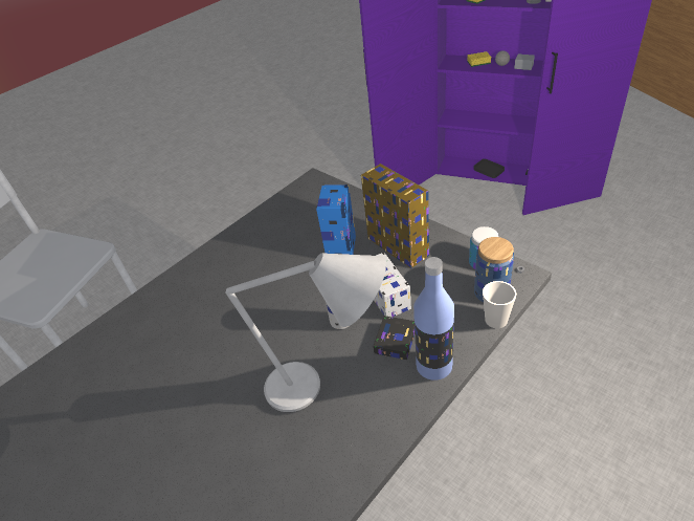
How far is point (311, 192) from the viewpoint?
1.648 metres

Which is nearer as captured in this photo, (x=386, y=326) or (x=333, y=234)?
(x=386, y=326)

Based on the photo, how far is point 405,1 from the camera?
91.81 inches

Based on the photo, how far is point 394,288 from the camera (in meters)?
1.220

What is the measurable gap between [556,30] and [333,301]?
178.4cm

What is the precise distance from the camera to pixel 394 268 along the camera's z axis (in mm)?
1265

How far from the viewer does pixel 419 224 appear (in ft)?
4.252

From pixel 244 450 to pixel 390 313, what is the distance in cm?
42.9

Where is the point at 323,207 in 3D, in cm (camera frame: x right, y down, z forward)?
(-5.4, -12.7, 130.8)

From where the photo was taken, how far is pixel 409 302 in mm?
1255

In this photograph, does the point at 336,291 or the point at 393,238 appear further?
the point at 393,238

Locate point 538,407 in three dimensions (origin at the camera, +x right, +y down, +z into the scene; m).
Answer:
(0.701, 0.536, 1.977)

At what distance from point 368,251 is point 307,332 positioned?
11.72 inches

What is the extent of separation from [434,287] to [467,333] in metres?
0.282

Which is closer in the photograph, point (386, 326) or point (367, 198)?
point (386, 326)

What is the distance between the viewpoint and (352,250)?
1413 millimetres

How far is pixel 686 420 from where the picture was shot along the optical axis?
187.1 centimetres

